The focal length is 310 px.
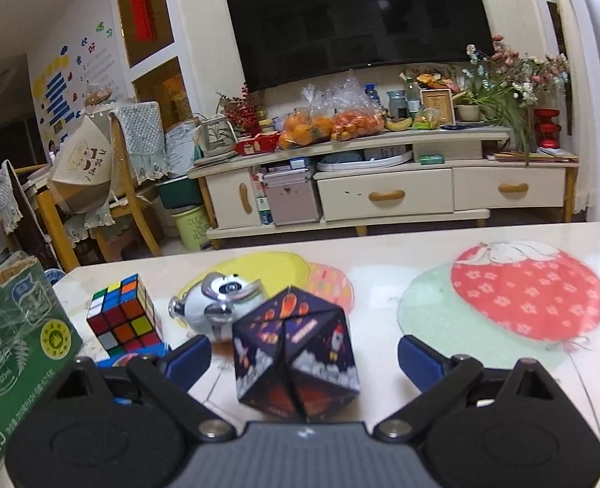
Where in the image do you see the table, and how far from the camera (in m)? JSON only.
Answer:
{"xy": [389, 348], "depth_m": 0.169}

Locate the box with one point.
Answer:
[24, 331]

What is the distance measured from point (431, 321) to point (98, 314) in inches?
9.30

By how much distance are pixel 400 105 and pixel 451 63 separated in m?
0.329

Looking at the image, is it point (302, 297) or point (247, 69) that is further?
point (247, 69)

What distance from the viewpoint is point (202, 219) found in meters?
1.480

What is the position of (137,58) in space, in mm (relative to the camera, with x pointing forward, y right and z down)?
(1368, -959, -1118)

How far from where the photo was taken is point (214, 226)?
1.434 meters

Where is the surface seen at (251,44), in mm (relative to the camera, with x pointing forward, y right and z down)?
(1200, -231, -939)

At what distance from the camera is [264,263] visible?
12.13 inches

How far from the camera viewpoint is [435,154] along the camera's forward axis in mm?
1032

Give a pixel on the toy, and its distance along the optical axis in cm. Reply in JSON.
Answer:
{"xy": [217, 307], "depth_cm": 17.7}

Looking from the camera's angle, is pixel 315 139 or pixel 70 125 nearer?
pixel 315 139

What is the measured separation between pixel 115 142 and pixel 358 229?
1.164 meters

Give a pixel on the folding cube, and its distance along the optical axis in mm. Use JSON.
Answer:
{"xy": [295, 353], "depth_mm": 103}

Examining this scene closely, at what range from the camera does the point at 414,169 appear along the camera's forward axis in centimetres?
103.7

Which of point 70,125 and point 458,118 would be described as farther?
point 70,125

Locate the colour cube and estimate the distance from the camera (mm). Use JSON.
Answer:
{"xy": [122, 319], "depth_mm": 196}

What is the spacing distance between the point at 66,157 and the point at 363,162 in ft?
4.258

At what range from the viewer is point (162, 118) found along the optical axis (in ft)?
5.012

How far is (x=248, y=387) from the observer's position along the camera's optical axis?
108 millimetres

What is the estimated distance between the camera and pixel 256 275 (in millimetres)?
290
